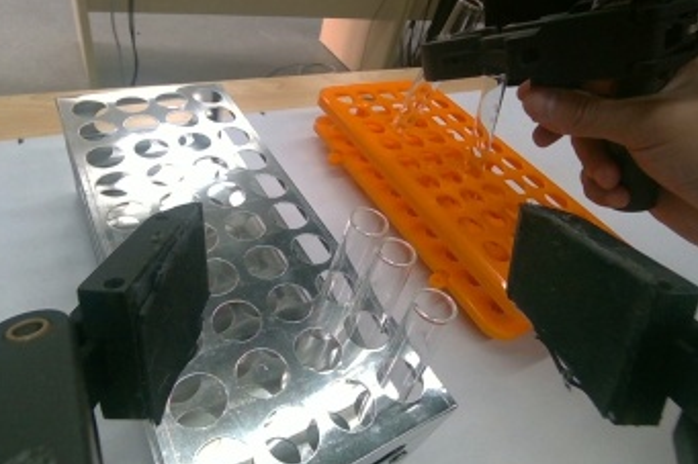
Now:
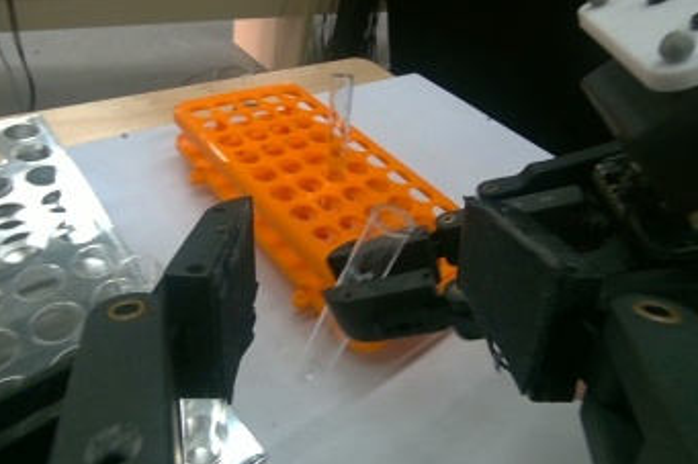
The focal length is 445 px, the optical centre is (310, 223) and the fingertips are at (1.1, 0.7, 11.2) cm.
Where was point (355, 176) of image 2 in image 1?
[492, 175]
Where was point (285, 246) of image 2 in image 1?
[425, 231]
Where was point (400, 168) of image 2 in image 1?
[534, 173]
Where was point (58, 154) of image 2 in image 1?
[241, 119]
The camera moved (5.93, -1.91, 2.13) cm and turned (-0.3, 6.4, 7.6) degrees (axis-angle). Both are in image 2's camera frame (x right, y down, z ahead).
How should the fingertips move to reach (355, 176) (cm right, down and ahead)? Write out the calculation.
Same point in image 1: (492, 175)
Lens distortion: small
Corrected for the turn = (492, 175) rotated by (0.3, -6.4, -7.6) degrees = (429, 155)
Parallax in x = 429 - 355 = 74 px
Pixels from centre = 429 - 310 = 119 px
Depth = (focal length * move right - pixels from centre * move ahead) / parallax = (445 * 5.93 - 119 * 2.13) / 74 = (2638.85 - 253.47) / 74 = 2385.38 / 74 = 32.2 cm
Right of the camera = (x - centre x) * depth / focal length = (355 - 310) * 32.2 / 445 = 3.3 cm
Down from the camera = (y - centre y) * depth / focal length = (176 - 223) * 32.2 / 445 = -3.4 cm
From the fingertips = (right, down, depth) - fingertips = (3.3, -3.4, 32.2) - (1.1, 0.7, 11.2) = (2.2, -4.1, 21.0) cm
Between the fingers? no
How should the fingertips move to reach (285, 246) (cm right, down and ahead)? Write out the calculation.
Same point in image 1: (425, 231)
Lens distortion: small
Corrected for the turn = (425, 231) rotated by (0.3, -6.4, -7.6) degrees = (373, 217)
Parallax in x = 373 - 285 = 88 px
Pixels from centre = 373 - 310 = 63 px
Depth = (focal length * move right - pixels from centre * move ahead) / parallax = (445 * 5.93 - 63 * 2.13) / 88 = (2638.85 - 134.19) / 88 = 2504.66 / 88 = 28.5 cm
Right of the camera = (x - centre x) * depth / focal length = (285 - 310) * 28.5 / 445 = -1.6 cm
Down from the camera = (y - centre y) * depth / focal length = (246 - 223) * 28.5 / 445 = 1.5 cm
From the fingertips = (right, down, depth) - fingertips = (-1.6, 1.5, 28.5) - (1.1, 0.7, 11.2) = (-2.7, 0.8, 17.3) cm
Between the fingers? no
